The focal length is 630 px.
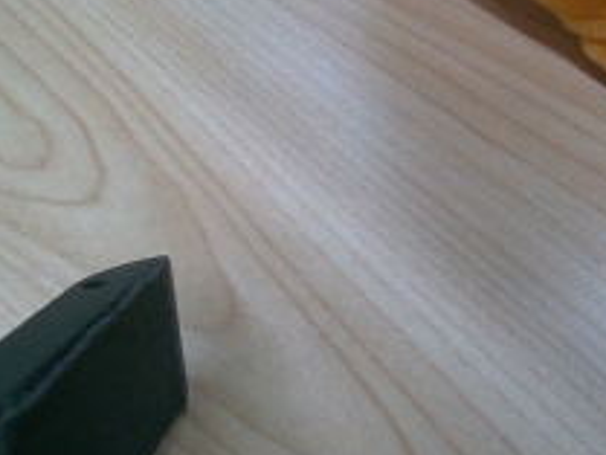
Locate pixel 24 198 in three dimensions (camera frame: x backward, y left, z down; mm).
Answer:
(-125, 49, -5)

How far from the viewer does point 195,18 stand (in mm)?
141

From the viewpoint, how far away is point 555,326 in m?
0.097

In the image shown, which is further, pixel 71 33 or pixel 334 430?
pixel 71 33

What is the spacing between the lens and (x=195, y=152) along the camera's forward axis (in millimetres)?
124

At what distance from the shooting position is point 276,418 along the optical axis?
0.098 metres

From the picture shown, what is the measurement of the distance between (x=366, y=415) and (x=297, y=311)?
0.021 m

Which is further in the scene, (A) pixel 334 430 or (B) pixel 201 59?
(B) pixel 201 59

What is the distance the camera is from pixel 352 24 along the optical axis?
5.26 inches

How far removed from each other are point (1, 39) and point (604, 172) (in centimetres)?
12.6

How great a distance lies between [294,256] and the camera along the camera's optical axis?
4.35 inches

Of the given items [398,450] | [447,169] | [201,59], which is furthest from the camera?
[201,59]

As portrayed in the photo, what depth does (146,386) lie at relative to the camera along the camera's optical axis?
0.261ft

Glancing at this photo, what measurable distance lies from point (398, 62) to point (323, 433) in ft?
0.242

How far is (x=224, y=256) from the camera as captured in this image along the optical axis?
0.113 m

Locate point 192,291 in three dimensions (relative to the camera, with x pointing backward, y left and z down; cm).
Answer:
(-11.1, 1.8, 1.1)

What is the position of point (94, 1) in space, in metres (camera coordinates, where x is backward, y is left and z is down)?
(-0.147, 0.044, -0.049)

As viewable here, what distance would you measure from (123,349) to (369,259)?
46mm

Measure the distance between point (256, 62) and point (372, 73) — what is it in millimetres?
24

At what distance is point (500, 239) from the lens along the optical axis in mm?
105

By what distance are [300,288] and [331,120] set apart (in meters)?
0.035

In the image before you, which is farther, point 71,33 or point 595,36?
point 71,33

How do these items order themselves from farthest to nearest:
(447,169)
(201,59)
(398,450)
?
(201,59)
(447,169)
(398,450)
